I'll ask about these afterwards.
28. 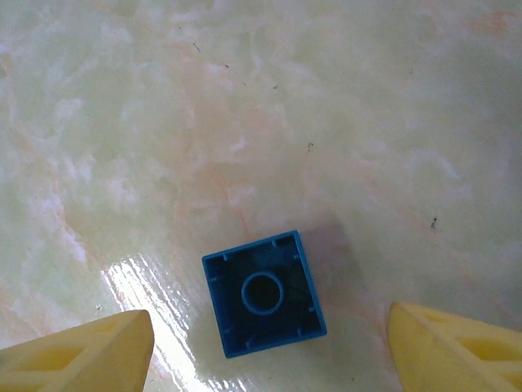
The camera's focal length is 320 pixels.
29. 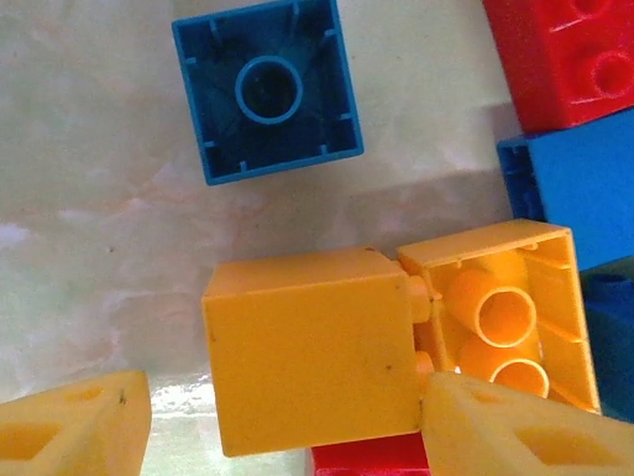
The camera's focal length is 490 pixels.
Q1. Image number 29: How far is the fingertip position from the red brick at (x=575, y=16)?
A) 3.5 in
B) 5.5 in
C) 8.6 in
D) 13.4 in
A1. A

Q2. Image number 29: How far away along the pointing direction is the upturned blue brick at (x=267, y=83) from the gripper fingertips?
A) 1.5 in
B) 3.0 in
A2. A

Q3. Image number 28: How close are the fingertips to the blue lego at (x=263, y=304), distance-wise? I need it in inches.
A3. 0.5 in

